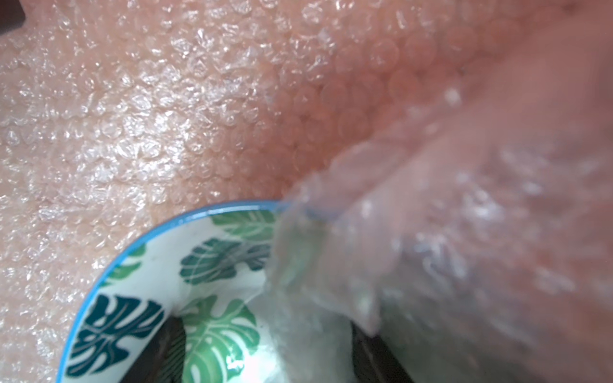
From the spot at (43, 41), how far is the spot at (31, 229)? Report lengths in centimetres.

roughly 9.2 cm

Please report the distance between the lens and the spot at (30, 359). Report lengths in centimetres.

roughly 17.0 cm

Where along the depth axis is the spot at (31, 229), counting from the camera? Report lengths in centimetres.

roughly 15.9 cm

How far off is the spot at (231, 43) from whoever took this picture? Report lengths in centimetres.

roughly 11.5 cm

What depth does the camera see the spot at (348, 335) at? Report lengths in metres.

roughly 0.096 m

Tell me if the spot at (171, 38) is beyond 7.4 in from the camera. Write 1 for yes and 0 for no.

0

